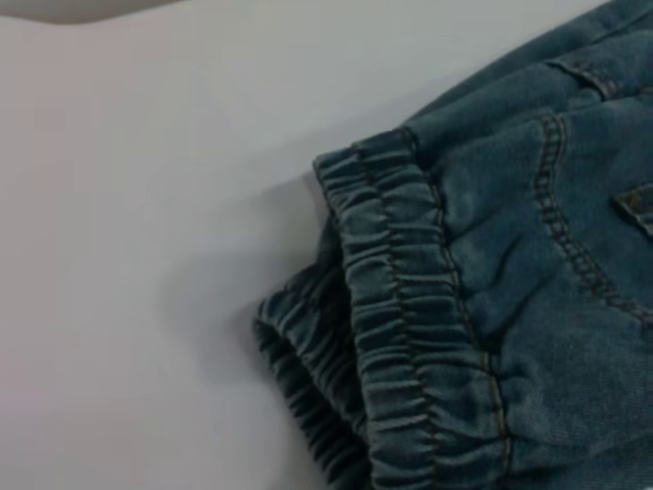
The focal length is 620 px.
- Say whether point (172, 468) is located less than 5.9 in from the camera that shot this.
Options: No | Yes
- No
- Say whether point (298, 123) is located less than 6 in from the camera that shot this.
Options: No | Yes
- No
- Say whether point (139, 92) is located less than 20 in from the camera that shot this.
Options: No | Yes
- Yes
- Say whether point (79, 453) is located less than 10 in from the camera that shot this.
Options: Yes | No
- Yes
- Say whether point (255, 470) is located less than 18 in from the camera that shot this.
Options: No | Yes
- Yes
